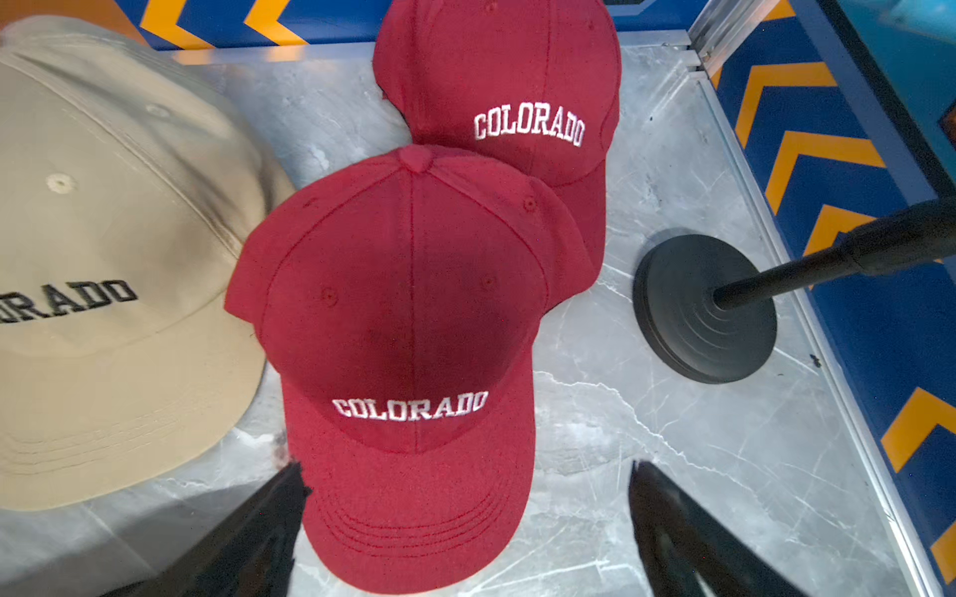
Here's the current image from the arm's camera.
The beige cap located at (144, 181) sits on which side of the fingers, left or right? Left.
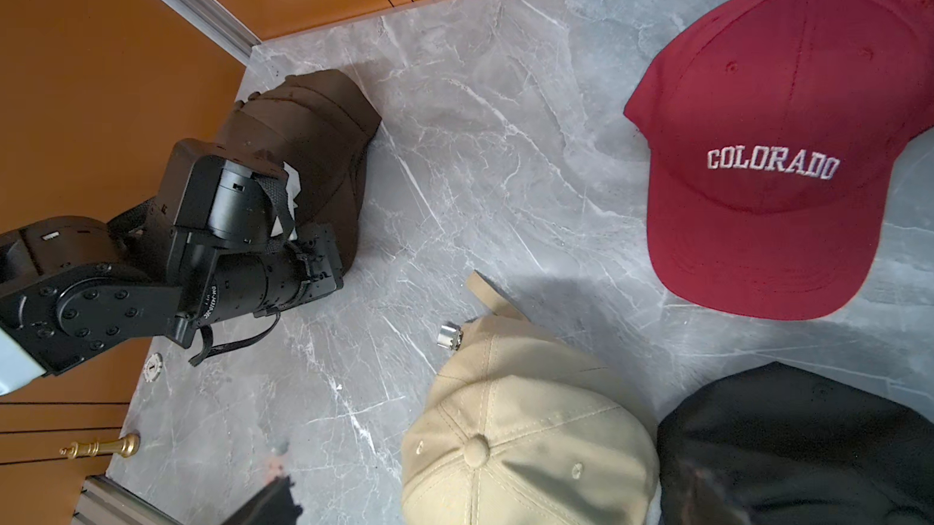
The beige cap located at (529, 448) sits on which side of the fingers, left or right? Right.
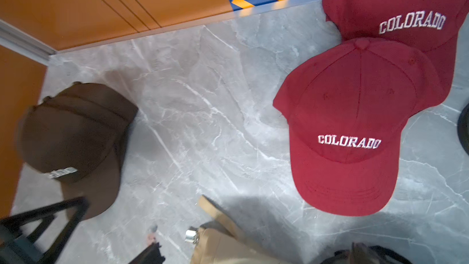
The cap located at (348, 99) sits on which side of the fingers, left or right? Right.
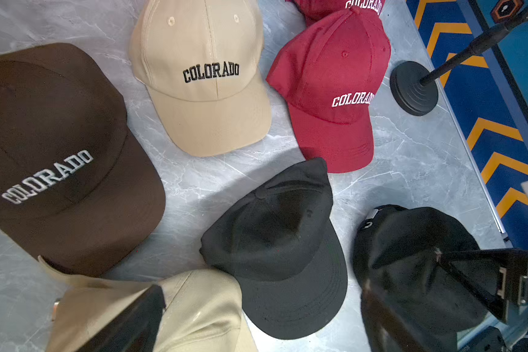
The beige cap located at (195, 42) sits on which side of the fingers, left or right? Left.
